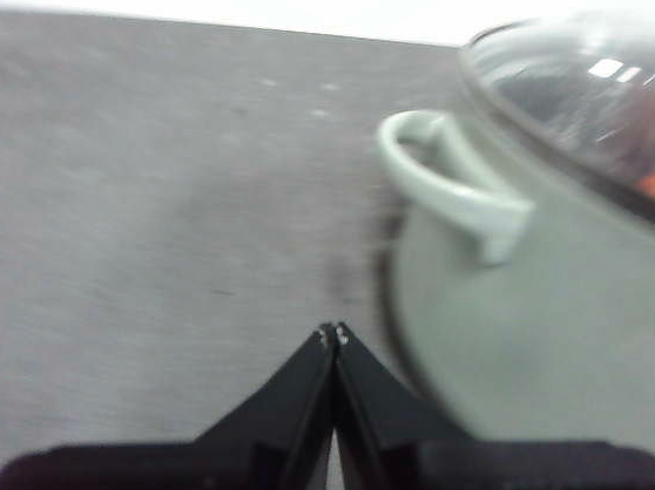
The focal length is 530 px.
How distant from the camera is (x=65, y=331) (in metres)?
0.266

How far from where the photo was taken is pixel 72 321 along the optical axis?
0.891 feet

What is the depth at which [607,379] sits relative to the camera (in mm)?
172

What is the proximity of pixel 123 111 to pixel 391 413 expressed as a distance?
0.451 meters

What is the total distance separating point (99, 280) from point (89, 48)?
0.395 m

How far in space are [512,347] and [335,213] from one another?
204 mm

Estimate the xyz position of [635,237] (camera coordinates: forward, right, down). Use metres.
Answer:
(0.149, 0.086, -0.002)

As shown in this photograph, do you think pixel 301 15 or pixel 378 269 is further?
pixel 301 15

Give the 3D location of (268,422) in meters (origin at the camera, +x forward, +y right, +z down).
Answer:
(0.085, -0.009, 0.028)

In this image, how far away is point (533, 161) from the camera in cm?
17.0

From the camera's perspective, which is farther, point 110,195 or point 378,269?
point 110,195

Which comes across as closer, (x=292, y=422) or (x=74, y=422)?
(x=292, y=422)

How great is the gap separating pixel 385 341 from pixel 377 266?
63 millimetres

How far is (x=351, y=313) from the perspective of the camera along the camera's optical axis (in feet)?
0.990

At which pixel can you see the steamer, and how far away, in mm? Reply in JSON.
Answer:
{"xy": [547, 315], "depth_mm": 179}

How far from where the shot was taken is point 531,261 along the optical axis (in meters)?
0.177

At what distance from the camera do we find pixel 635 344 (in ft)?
0.530

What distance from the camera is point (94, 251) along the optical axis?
12.44 inches
